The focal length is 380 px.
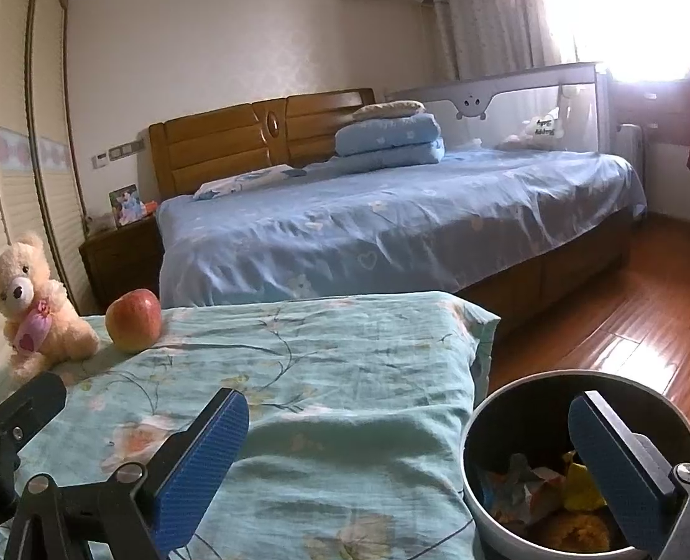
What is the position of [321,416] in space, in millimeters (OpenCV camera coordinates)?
(-21, 107, 290)

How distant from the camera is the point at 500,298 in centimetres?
100.3

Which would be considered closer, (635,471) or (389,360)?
(635,471)

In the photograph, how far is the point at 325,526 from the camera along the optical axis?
207mm

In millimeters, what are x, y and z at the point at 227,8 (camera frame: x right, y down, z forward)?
(-965, -1994, 2237)

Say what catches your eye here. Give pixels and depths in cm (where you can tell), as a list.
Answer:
- bin (579, 550)
- wooden floor (666, 327): 96.1 cm

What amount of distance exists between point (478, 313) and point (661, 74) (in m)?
2.380

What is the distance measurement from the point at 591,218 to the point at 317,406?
1.234 metres

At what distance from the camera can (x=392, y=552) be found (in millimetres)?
177

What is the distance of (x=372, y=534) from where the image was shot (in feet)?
0.633

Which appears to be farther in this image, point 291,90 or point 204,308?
point 291,90

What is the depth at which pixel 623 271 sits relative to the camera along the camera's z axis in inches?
54.49

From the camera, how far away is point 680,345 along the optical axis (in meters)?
0.857

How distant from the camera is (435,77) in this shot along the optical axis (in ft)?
10.205

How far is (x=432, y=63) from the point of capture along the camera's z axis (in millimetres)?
3083

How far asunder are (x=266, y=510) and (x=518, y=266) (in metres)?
0.971

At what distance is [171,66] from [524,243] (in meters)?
2.549

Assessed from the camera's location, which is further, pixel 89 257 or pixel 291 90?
pixel 291 90
